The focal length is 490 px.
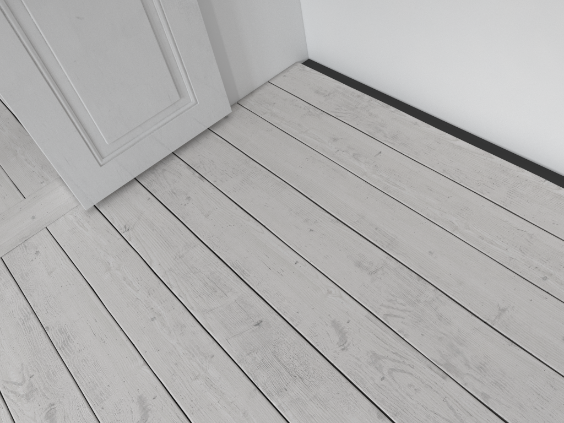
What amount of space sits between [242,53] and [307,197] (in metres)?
0.69

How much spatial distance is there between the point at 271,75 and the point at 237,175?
1.87ft

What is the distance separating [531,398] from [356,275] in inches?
20.2

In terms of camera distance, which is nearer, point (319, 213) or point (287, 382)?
point (287, 382)

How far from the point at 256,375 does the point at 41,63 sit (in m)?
1.04

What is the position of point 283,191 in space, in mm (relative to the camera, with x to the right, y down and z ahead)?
(6, -62, 1645)

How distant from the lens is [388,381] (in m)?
1.18

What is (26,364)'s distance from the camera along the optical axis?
4.54 feet

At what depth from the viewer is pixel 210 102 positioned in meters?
1.84

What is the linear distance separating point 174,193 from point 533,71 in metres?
1.19

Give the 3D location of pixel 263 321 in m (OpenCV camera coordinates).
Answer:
(-0.05, 0.31, 1.34)

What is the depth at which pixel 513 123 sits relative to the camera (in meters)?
1.54

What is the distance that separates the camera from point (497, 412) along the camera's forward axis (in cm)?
109

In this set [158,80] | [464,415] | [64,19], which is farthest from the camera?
[158,80]

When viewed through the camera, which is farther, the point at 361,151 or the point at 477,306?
the point at 361,151

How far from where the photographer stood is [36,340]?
56.4 inches

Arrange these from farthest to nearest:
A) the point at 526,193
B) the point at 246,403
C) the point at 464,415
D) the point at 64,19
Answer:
the point at 526,193
the point at 64,19
the point at 246,403
the point at 464,415

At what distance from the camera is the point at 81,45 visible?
4.66 feet

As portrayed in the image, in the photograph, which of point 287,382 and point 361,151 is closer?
point 287,382

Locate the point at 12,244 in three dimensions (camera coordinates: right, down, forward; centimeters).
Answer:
(-94, 12, 170)

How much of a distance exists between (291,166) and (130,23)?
684mm

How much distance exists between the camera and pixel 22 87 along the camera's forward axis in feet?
4.50

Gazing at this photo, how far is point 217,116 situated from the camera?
190 cm
